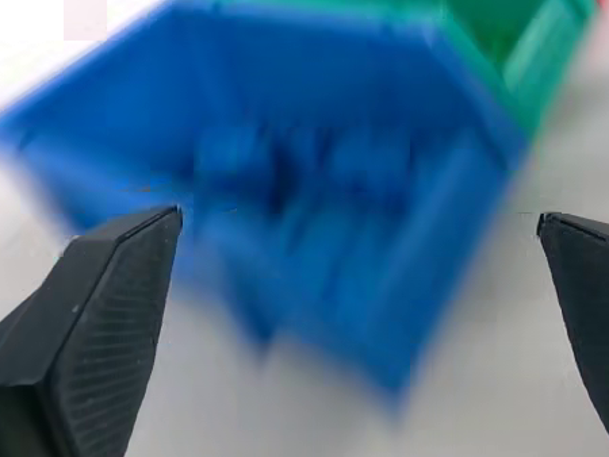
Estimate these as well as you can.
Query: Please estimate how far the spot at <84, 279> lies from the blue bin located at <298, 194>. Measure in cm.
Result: 17.8 centimeters
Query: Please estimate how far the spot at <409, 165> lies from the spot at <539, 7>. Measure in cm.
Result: 13.6 centimeters
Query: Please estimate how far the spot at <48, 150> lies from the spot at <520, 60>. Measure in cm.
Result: 19.3 centimeters
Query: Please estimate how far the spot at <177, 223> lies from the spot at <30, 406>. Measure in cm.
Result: 4.8 centimeters
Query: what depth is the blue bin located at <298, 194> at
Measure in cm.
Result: 24.4 centimeters
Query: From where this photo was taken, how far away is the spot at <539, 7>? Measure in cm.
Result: 27.0 centimeters
